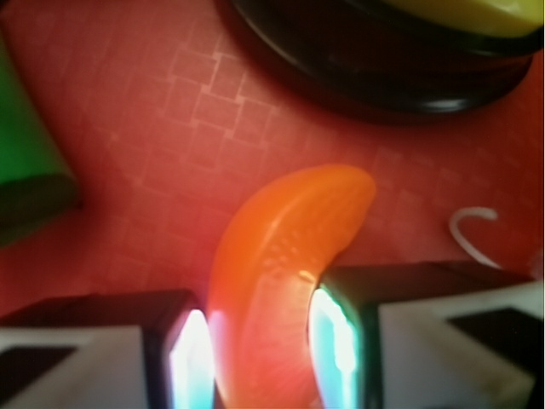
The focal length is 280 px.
green cylinder pixel: (25, 162)
the spot at (150, 195) depth estimate (cm): 6.2
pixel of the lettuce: not visible
depth reading for the spot at (57, 292) (cm): 6.1
